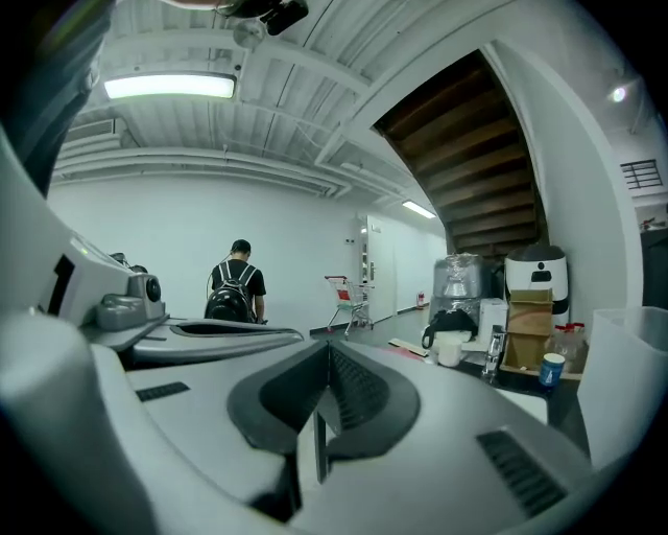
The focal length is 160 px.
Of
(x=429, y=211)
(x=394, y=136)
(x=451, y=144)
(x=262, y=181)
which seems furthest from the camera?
(x=429, y=211)

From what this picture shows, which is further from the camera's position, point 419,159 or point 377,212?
point 377,212

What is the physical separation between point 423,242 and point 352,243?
253.0 cm

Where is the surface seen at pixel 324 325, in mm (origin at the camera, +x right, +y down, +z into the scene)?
(-116, 971, 2362)

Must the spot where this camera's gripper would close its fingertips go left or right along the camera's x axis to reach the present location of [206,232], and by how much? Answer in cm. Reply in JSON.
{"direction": "left", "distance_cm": 153.3}

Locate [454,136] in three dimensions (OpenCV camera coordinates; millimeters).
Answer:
(1213, -1251, 1059)

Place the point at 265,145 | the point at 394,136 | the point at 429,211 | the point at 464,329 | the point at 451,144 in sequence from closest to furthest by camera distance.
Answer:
the point at 464,329
the point at 451,144
the point at 394,136
the point at 265,145
the point at 429,211

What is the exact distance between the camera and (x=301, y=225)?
2280 mm

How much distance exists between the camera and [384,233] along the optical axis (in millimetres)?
3087

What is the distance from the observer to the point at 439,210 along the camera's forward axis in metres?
1.822

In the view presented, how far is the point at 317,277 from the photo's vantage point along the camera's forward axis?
93.04 inches

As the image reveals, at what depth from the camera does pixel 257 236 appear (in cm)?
195.4

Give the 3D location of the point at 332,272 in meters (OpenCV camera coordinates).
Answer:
(0.014, 0.142, 2.498)

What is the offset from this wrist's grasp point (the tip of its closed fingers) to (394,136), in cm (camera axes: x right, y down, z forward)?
(68.6, -143.2, 126.8)

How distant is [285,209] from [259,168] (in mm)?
665

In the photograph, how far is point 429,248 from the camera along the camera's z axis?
417.6cm

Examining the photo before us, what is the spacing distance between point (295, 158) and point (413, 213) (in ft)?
11.073

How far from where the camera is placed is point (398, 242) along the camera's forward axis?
3394 millimetres

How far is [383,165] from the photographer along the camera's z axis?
6.907 feet

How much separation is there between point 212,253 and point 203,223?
1.325 ft

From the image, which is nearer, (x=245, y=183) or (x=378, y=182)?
(x=245, y=183)

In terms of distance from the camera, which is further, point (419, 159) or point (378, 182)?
point (378, 182)

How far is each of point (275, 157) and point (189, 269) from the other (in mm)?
1844

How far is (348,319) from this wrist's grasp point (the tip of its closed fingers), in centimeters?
265.8

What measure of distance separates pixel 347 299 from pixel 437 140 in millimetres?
2231

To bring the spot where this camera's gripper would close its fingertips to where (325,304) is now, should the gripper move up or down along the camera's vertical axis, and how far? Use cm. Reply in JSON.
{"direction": "down", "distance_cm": 58.8}

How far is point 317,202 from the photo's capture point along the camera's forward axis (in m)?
2.440
